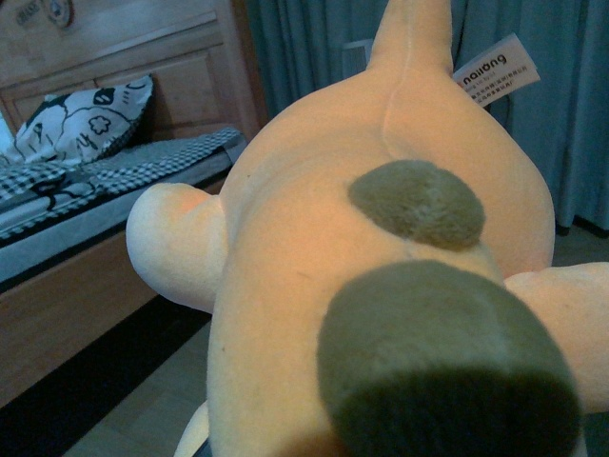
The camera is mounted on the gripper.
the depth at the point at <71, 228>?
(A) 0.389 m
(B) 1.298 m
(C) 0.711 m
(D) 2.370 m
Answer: C
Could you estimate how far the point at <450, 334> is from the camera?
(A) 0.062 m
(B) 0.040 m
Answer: A
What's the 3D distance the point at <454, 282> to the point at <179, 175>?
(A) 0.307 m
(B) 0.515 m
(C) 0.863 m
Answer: C
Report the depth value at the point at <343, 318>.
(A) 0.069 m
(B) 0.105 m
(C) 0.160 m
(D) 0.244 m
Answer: A
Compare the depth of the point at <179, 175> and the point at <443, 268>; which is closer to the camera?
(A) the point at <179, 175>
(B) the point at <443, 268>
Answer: B
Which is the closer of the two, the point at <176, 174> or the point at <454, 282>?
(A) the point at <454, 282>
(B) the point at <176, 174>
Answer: A
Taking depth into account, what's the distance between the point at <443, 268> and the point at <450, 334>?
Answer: 0.015 m
